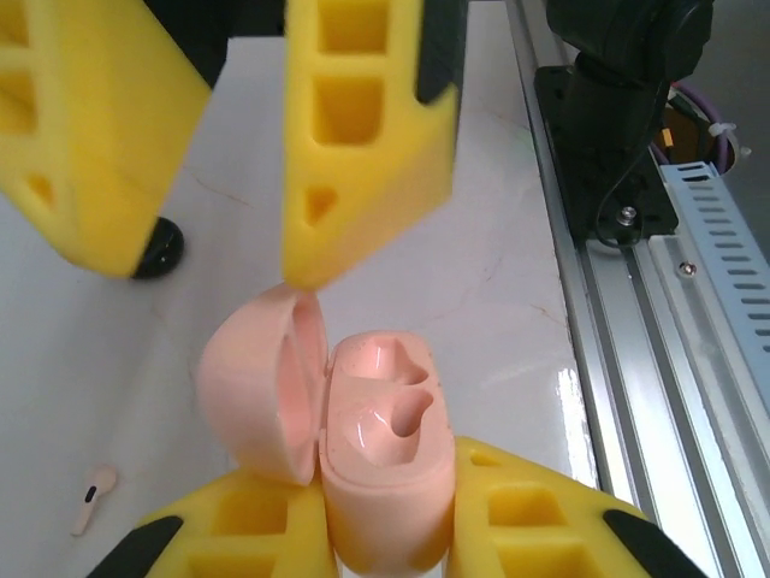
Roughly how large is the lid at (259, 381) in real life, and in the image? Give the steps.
Actual size ≈ 2.9 cm
Edges: (249, 466), (272, 288)
Apparent size = sqrt((272 - 249)^2 + (466 - 288)^2) = 179 px
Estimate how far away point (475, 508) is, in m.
0.065
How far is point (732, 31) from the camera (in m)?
0.473
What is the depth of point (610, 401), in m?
0.260
